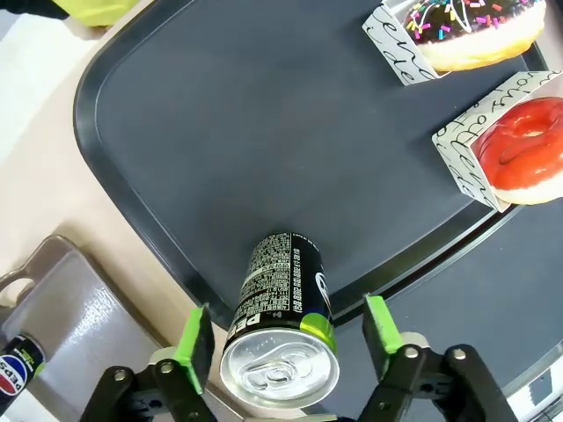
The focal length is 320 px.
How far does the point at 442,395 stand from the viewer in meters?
0.089

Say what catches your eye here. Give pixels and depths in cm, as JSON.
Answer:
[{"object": "slim black Pepsi can", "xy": [276, 282], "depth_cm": 14.9}]

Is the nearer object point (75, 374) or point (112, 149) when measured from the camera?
point (112, 149)

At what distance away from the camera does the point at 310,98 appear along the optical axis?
0.198 meters

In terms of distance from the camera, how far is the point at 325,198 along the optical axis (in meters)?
0.221

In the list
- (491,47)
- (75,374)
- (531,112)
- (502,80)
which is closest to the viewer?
(491,47)

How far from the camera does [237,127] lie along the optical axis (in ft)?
0.669

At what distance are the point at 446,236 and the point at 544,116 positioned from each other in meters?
0.122

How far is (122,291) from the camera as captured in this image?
24.8cm

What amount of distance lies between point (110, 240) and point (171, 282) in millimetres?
63

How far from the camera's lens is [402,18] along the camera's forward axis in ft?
0.460

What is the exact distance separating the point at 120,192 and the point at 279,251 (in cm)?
13.0

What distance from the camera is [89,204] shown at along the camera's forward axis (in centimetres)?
22.3

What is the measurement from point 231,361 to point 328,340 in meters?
0.039

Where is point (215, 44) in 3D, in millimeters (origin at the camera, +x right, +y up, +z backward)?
(-49, 122, -185)

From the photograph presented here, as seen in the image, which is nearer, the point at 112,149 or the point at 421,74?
the point at 421,74

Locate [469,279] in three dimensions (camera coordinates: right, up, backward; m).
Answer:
(0.159, -0.045, -0.246)

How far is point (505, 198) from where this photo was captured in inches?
6.04
